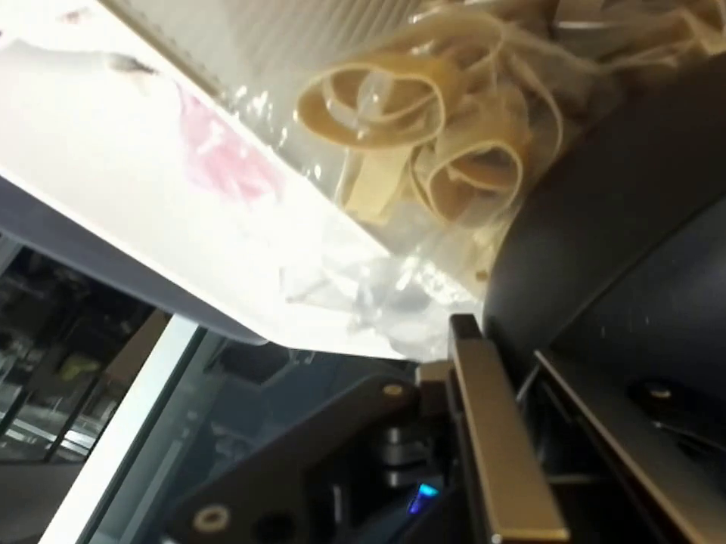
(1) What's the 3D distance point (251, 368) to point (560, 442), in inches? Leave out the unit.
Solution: 121.6
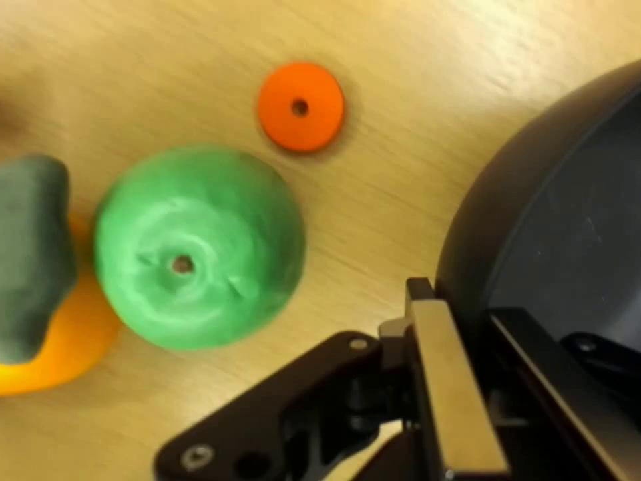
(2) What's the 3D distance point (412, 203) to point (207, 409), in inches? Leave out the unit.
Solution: 5.6
